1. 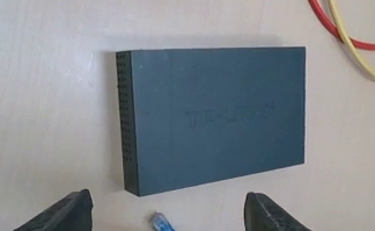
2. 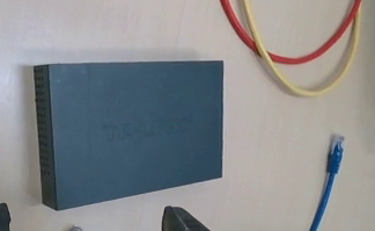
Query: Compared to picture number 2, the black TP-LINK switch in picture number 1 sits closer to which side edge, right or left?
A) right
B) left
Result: A) right
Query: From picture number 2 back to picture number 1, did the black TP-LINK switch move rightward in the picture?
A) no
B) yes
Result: B) yes
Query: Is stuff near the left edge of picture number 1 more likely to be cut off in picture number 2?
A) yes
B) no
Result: A) yes
